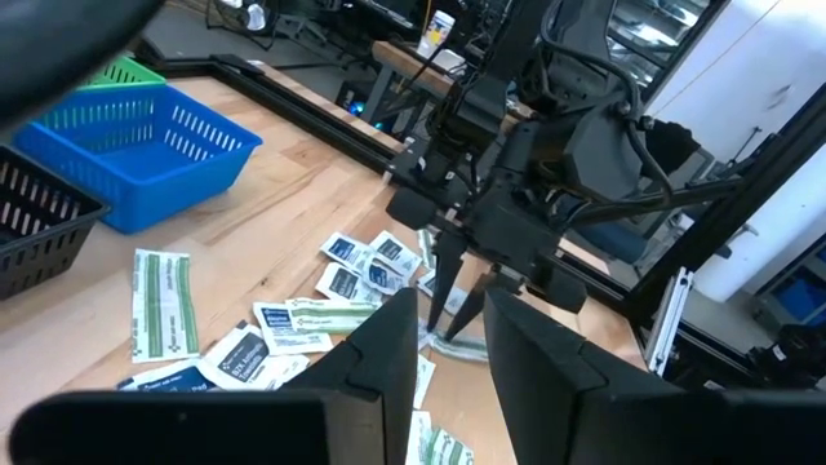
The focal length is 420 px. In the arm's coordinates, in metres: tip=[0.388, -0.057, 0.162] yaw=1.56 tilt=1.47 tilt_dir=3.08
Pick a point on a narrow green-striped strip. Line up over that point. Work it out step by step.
Narrow green-striped strip: at (185, 296)
Where the gripper would land: below the picture
Offset right in the picture ≈ -0.111 m
Offset up in the picture ≈ 0.146 m
Picture right, in the arm's axes = (cos(yaw), sin(yaw)) = (cos(1.56), sin(1.56)) = (0.011, 1.000)
Picture up, in the arm's axes = (-sin(yaw), cos(yaw)) = (-1.000, 0.011)
Move = offset right × picture right + offset up × picture up = -0.111 × (0.011, 1.000) + 0.146 × (-1.000, 0.011) = (-0.147, -0.109) m
Goal = tip + move = (0.388, -0.057) + (-0.147, -0.109) = (0.241, -0.166) m
Length of the move = √((-0.147)² + (-0.109)²) = 0.183 m
Lined up before the move (within 0.02 m)? 0.183 ≥ 0.02, so no
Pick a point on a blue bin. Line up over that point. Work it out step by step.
Blue bin: at (136, 142)
Where the gripper would land: below the picture
Offset right in the picture ≈ -0.233 m
Offset up in the picture ≈ 0.295 m
Picture right, in the arm's axes = (cos(yaw), sin(yaw)) = (cos(1.56), sin(1.56)) = (0.011, 1.000)
Picture up, in the arm's axes = (-sin(yaw), cos(yaw)) = (-1.000, 0.011)
Move = offset right × picture right + offset up × picture up = -0.233 × (0.011, 1.000) + 0.295 × (-1.000, 0.011) = (-0.298, -0.230) m
Goal = tip + move = (0.388, -0.057) + (-0.298, -0.230) = (0.090, -0.287) m
Length of the move = √((-0.298)² + (-0.230)²) = 0.376 m
Lined up before the move (within 0.02 m)? 0.376 ≥ 0.02, so no
